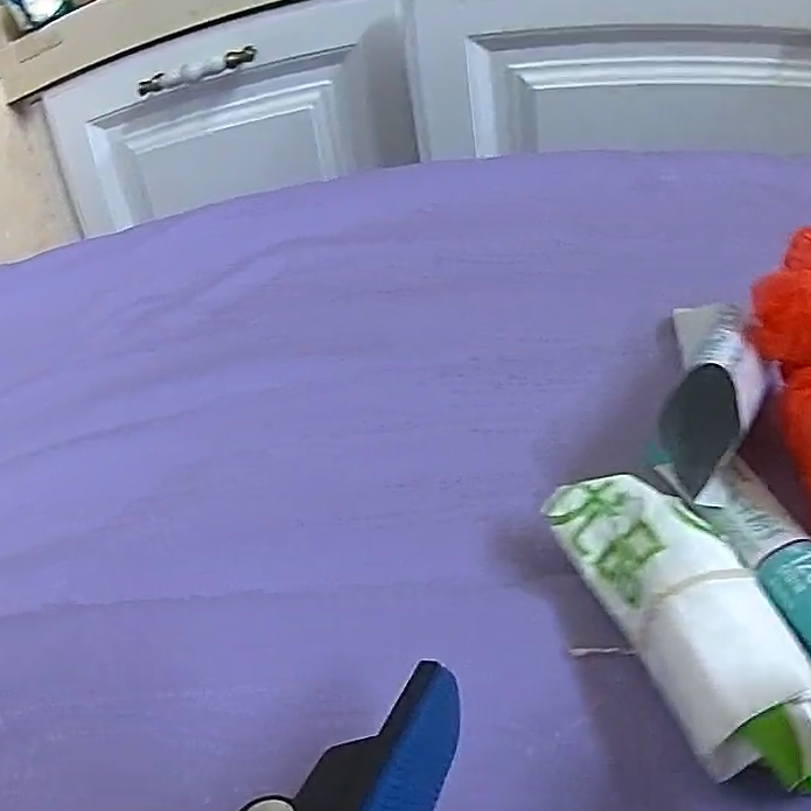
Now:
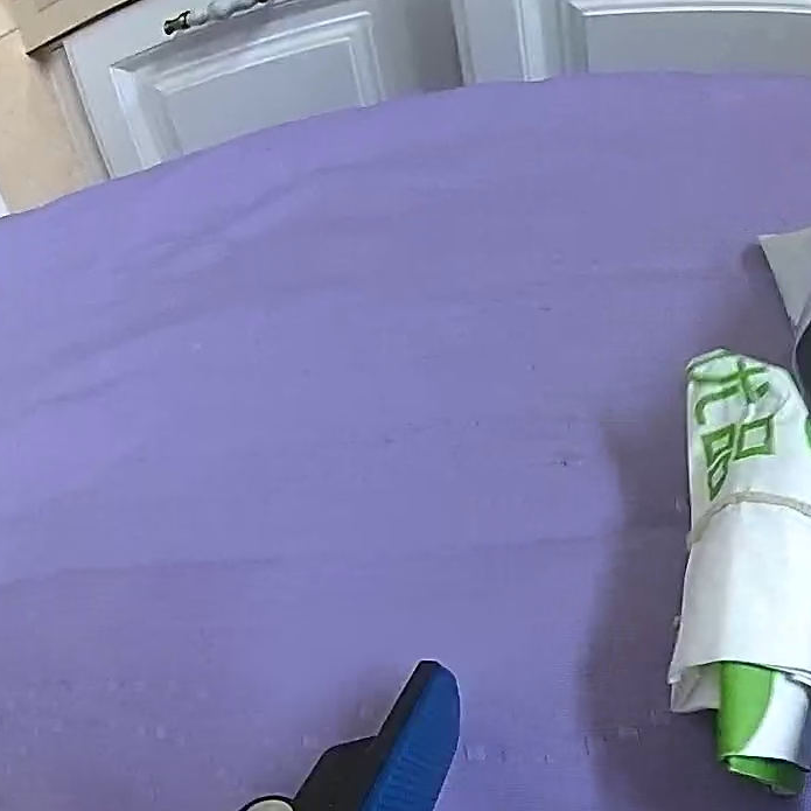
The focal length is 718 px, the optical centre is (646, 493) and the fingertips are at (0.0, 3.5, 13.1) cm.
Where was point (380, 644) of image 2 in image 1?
[348, 667]
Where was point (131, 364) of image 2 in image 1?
[106, 424]
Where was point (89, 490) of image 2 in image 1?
[72, 536]
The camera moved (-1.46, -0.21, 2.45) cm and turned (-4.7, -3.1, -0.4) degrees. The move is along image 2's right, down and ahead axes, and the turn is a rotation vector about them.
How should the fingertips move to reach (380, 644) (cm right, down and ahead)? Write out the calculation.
Match in image 1: (348, 667)
Lens distortion: too large to triangulate
Depth by eye ~ 13.7 cm
Right of the camera ~ -5.4 cm
Down from the camera ~ 3.1 cm
From the fingertips = (right, down, depth) - fingertips = (-5.4, 3.1, 13.7) - (0.0, 3.5, 13.1) = (-5.4, -0.4, 0.6) cm
Would the fingertips close on that exact spot? no
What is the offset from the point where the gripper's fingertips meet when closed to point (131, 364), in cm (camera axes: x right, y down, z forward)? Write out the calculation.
Match in image 1: (106, 424)
Lens distortion: too large to triangulate
Depth by eye ~ 20.2 cm
Right of the camera ~ -18.2 cm
Down from the camera ~ -4.6 cm
From the fingertips = (right, down, depth) - fingertips = (-18.2, -4.6, 20.2) - (0.0, 3.5, 13.1) = (-18.2, -8.1, 7.1) cm
Would the fingertips close on that exact spot? no
